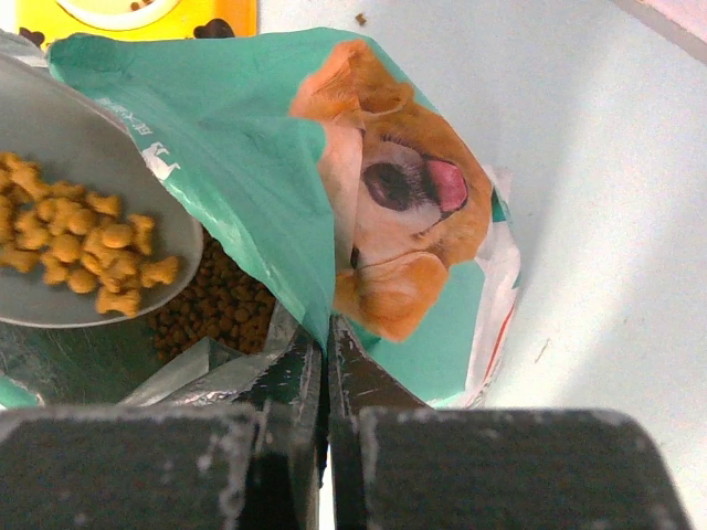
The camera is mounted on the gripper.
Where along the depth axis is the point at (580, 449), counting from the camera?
~3.3 centimeters
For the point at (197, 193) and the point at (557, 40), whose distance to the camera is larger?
the point at (557, 40)
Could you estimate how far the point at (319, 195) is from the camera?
~13.3 centimeters
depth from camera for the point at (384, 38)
~44.0 centimeters
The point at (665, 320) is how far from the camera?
~45.5 centimeters
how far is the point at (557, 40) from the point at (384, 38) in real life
~16.4 centimeters
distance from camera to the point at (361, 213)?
~14.3 centimeters
